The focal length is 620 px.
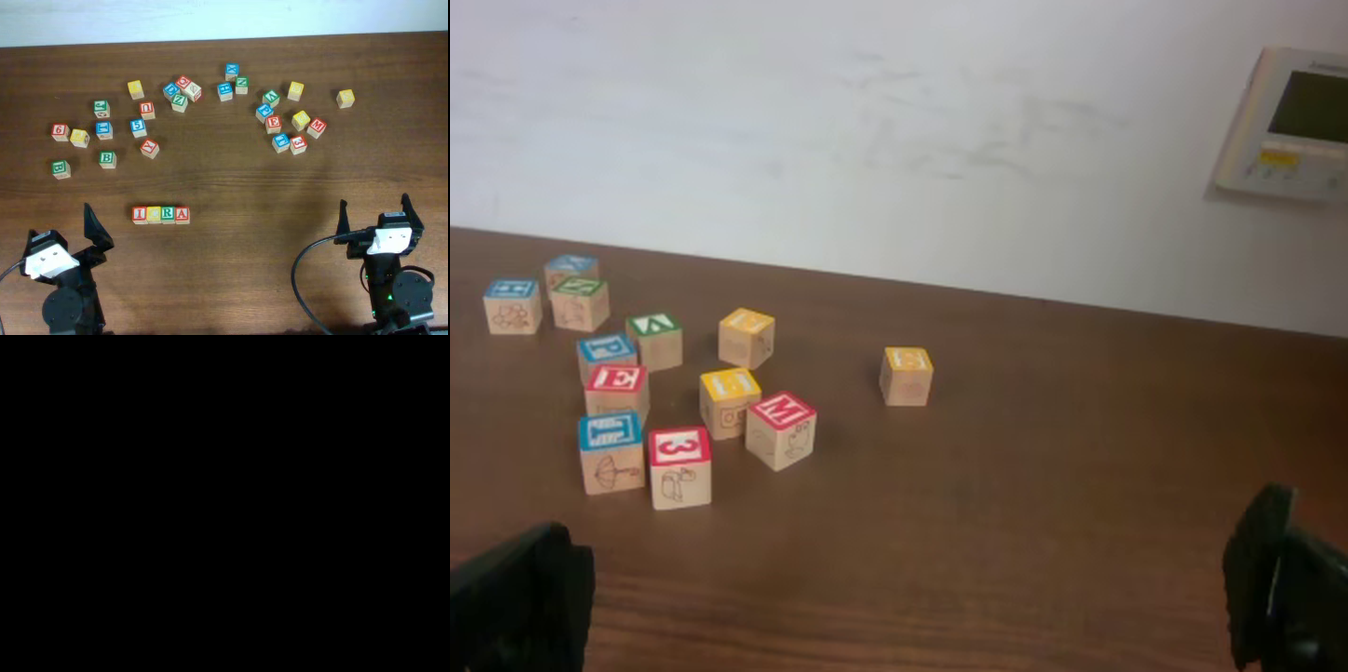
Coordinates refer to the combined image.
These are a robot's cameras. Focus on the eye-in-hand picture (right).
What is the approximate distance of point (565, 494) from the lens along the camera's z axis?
1.037ft

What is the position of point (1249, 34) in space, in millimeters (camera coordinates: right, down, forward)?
(300, -259, 532)

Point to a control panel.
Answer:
(1323,122)

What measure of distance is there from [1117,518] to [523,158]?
58.8 cm

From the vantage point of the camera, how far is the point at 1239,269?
0.639 metres

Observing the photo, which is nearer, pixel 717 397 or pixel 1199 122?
pixel 717 397

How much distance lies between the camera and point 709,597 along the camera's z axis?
27.8 cm

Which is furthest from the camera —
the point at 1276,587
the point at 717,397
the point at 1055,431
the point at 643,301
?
the point at 643,301

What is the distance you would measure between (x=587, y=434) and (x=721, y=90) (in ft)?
1.155

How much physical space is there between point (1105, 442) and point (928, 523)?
6.44 inches

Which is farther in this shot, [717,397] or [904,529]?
[717,397]

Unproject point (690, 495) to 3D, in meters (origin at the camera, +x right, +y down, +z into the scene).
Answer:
(-0.110, 0.084, 0.319)

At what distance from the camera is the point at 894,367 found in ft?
1.393

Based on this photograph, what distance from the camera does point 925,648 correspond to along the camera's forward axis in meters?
0.273

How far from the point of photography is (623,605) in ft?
0.876

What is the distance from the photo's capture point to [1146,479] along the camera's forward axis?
407mm

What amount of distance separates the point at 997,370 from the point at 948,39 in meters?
0.287

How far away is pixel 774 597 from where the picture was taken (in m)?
0.284
